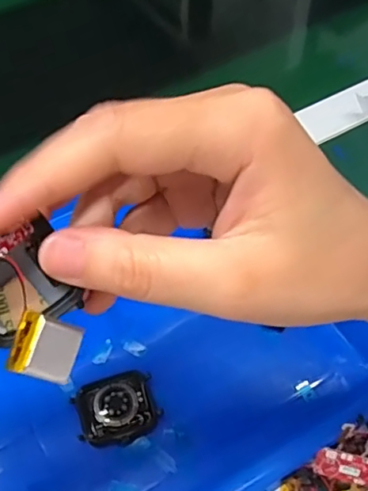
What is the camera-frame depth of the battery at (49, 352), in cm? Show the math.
Edge pixels: (14, 338), (76, 359)
Real span parallel to the image plane ≈ 2.0 cm
Apparent span = √((76 − 14)² + (359 − 338)²) = 65 px
Focal length ≈ 550 px
Distance from the camera = focal length × real span ÷ apparent span = 550 × 2.0 ÷ 65 = 16.9 cm
